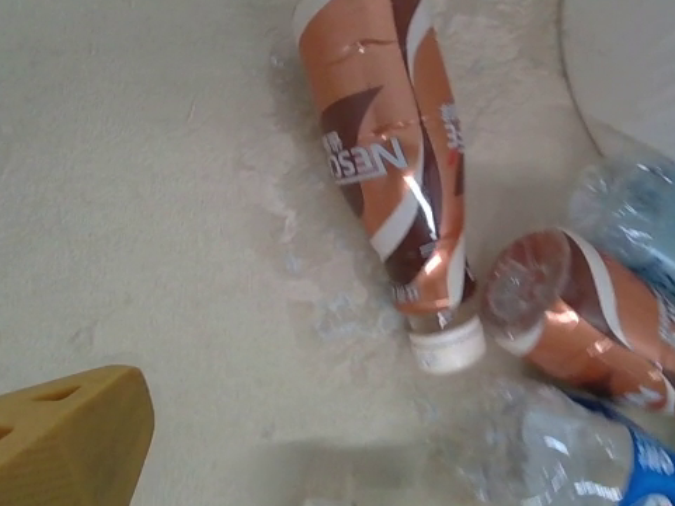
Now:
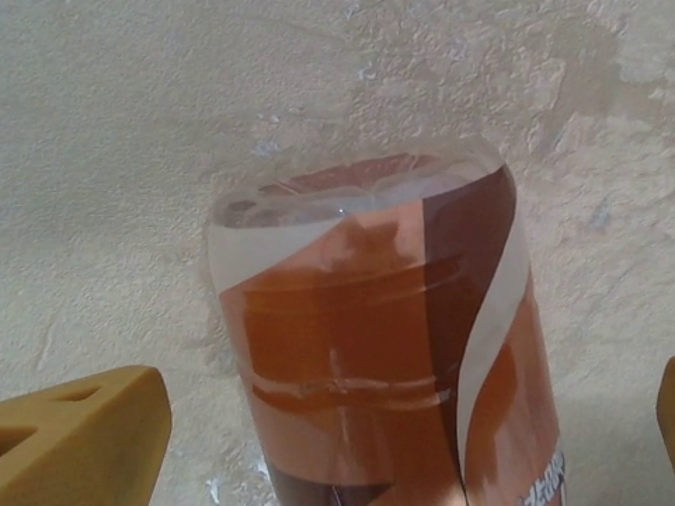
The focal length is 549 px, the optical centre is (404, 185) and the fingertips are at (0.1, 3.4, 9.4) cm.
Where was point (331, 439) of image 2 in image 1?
[355, 71]
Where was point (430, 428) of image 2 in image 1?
[396, 59]
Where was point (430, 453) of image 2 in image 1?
[397, 70]
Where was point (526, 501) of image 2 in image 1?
[441, 107]
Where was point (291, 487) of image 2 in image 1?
[335, 110]
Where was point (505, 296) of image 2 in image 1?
[423, 19]
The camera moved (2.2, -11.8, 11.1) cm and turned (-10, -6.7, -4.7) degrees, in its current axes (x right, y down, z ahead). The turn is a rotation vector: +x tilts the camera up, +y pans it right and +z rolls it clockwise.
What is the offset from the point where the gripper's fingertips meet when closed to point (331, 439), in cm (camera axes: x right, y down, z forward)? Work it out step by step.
Match in image 1: (355, 71)
Lens distortion: small
Without the rotation = (355, 71) rotated by (10, 6.7, 4.7) degrees = (433, -35)
Disparity in y = -35 - 439 = -474 px
Pixels from centre = -35 - 185 = -220 px
Depth = (focal length * move down - pixels from centre * move ahead) / disparity = (549 * (-11.8) - (-220) * 11.1) / (-474) = (-6478.2 - (-2442)) / (-474) = -4036.2 / (-474) = 8.5 cm
Right of the camera = (x - centre x) * depth / focal length = (331 - 404) * 8.5 / 549 = -1.1 cm
Down from the camera = (y - centre y) * depth / focal length = (439 - 185) * 8.5 / 549 = 3.9 cm
Offset = (right, down, depth) - fingertips = (-1.1, 3.9, 8.5) - (0.1, 3.4, 9.4) = (-1.2, 0.5, -0.9) cm
Between the fingers? yes
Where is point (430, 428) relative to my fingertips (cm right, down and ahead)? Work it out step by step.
Match in image 1: (396, 59)
Lens distortion: small
Without the rotation = (396, 59) rotated by (10, 6.7, 4.7) degrees = (477, -46)
Disparity in y = -46 - 428 = -474 px
Pixels from centre = -46 - 185 = -231 px
Depth = (focal length * move down - pixels from centre * move ahead) / disparity = (549 * (-11.8) - (-231) * 11.1) / (-474) = (-6478.2 - (-2564.1)) / (-474) = -3914.1 / (-474) = 8.3 cm
Right of the camera = (x - centre x) * depth / focal length = (430 - 404) * 8.3 / 549 = 0.4 cm
Down from the camera = (y - centre y) * depth / focal length = (428 - 185) * 8.3 / 549 = 3.7 cm
Offset = (right, down, depth) - fingertips = (0.4, 3.7, 8.3) - (0.1, 3.4, 9.4) = (0.3, 0.3, -1.1) cm
Between the fingers? yes
